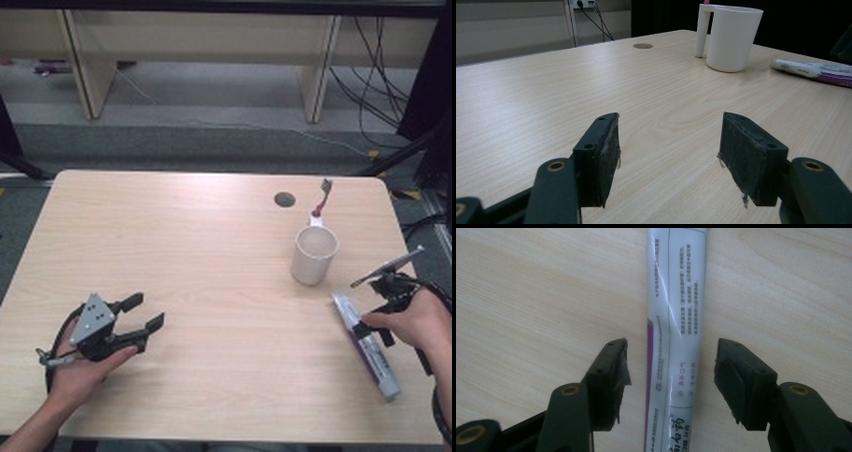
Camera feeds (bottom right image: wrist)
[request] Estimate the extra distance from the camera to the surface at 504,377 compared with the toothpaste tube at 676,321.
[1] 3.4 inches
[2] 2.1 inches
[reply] [2]
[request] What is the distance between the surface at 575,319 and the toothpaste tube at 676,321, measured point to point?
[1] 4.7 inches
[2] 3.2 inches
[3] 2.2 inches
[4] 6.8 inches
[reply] [2]
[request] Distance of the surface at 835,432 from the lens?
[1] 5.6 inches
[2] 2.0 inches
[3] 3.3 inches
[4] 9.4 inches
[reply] [2]
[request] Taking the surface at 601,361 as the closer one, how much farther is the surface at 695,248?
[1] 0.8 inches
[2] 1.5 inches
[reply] [2]
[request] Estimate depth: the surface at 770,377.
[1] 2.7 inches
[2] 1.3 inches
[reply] [1]
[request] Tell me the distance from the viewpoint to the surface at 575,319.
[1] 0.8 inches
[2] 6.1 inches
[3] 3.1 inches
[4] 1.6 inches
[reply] [2]
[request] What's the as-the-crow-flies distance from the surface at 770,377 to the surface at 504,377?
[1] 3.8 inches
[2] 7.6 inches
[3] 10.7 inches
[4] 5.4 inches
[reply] [2]
